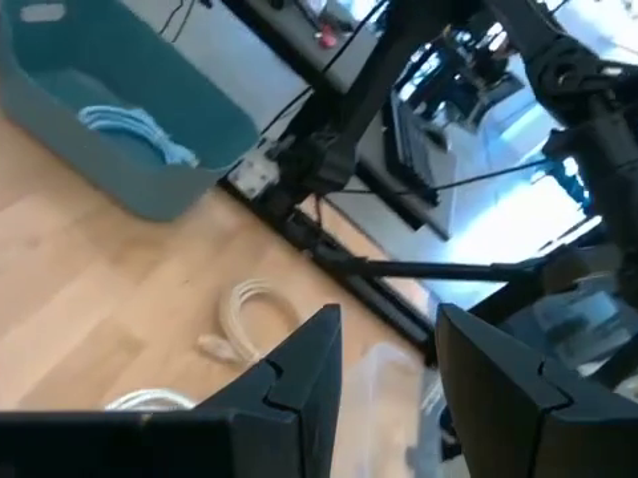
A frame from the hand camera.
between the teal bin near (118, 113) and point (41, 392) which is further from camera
The teal bin near (118, 113)

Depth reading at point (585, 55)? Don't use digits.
Thirty-five centimetres

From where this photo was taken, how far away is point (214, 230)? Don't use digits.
Sixty centimetres

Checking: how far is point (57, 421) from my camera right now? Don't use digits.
Four centimetres

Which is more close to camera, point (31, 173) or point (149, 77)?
Point (31, 173)

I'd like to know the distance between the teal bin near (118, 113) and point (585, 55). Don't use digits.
Fifty-four centimetres

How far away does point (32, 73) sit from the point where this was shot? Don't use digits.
Fifty-four centimetres

